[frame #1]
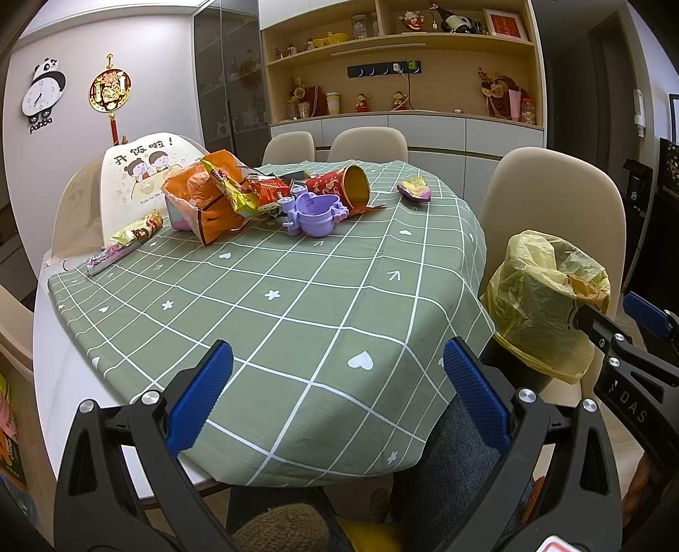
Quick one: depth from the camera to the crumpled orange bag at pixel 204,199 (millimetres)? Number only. 311
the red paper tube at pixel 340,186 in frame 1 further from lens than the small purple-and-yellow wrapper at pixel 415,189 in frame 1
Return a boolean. False
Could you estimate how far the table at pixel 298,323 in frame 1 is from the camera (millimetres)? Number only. 190
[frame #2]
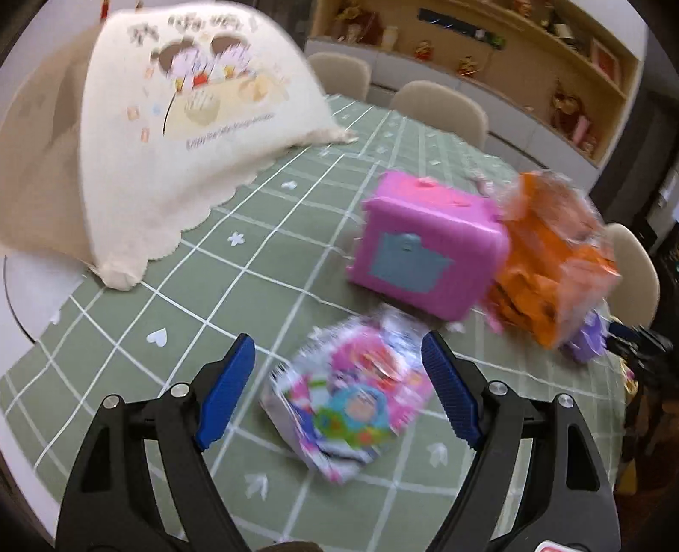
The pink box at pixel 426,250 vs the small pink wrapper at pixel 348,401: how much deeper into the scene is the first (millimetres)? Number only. 27
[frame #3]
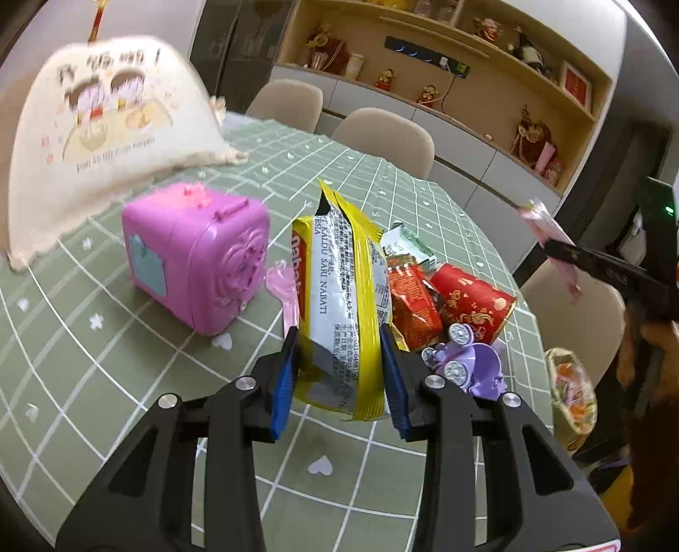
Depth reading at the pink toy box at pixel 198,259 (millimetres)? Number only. 121
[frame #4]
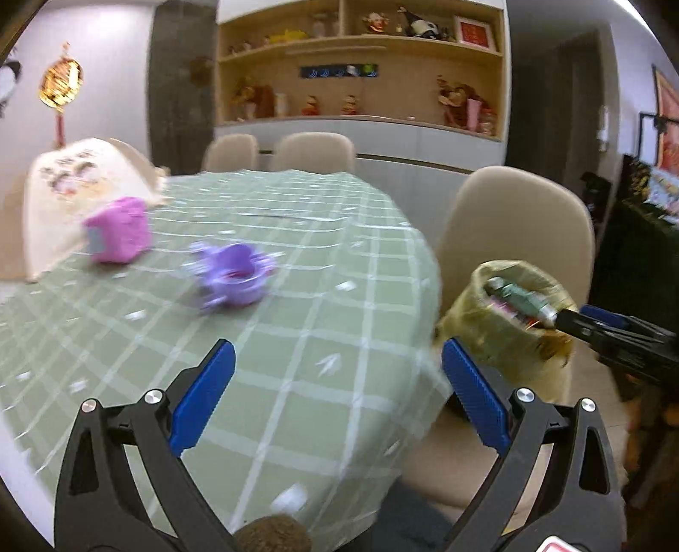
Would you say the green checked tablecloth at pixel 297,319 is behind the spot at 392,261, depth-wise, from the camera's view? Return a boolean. False
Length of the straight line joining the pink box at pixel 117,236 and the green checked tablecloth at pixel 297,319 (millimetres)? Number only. 265
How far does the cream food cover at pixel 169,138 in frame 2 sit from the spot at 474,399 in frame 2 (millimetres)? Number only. 266
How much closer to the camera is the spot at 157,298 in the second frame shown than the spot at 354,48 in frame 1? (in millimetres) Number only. 976
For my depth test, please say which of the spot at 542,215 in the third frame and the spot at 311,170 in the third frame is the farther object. spot at 311,170 in the third frame
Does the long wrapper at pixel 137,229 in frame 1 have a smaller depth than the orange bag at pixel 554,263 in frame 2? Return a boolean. False
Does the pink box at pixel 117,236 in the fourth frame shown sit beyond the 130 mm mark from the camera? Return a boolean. True
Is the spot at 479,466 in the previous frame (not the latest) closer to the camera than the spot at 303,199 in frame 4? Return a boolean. True
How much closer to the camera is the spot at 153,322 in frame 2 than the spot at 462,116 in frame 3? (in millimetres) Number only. 971
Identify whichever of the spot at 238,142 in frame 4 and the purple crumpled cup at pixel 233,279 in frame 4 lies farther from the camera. spot at 238,142 in frame 4
